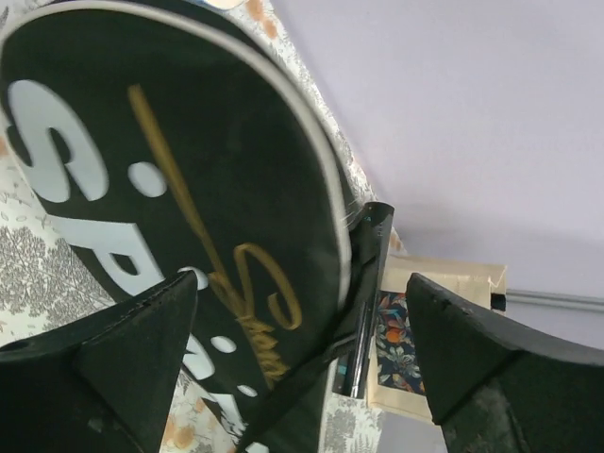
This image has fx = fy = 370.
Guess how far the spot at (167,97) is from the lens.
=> 6.9 inches.
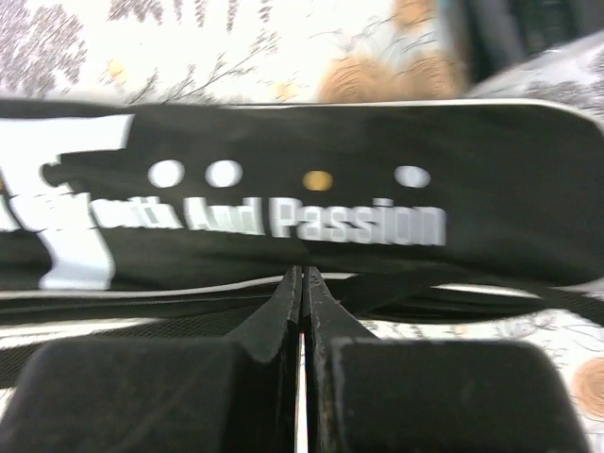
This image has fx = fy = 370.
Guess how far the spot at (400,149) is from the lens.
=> 6.8 inches.
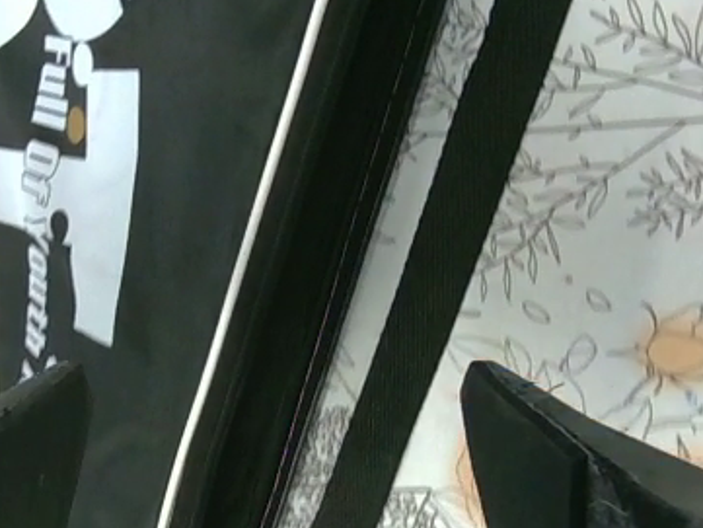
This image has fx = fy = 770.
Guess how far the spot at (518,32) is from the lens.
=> 7.4 inches.
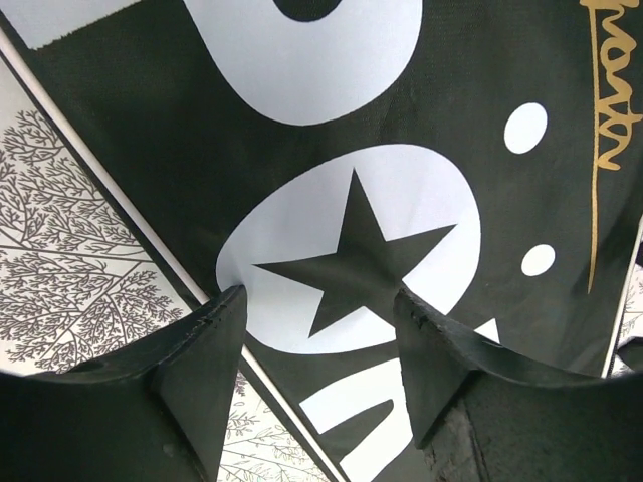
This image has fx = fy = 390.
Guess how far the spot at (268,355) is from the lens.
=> 6.7 inches.
